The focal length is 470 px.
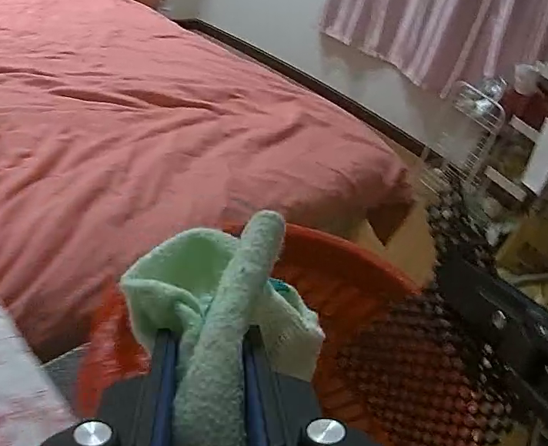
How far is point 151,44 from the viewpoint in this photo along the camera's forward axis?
1.332 meters

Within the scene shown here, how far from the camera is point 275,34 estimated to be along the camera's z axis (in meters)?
2.727

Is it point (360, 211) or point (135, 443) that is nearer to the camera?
point (135, 443)

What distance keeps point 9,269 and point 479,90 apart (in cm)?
193.0

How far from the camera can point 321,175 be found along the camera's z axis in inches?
38.69

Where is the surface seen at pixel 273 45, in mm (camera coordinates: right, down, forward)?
(18, -1088, 2768)

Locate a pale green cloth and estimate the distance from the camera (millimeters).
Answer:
(224, 337), 104 millimeters

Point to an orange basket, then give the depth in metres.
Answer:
(358, 289), 0.399 metres

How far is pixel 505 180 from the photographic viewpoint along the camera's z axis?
1776 millimetres

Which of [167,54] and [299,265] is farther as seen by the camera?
[167,54]

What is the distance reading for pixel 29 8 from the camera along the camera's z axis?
4.514ft

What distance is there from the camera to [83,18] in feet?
4.594

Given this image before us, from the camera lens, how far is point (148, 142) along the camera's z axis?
2.898 ft

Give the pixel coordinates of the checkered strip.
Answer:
[412, 374]

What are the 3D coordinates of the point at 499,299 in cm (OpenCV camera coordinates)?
(8.5, 2.7, 16.0)

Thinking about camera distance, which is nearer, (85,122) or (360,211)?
(85,122)

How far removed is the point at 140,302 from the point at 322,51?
2682 mm

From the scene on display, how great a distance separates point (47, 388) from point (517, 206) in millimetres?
1962

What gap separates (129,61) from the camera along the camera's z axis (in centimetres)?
120.5

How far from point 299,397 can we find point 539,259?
1857mm
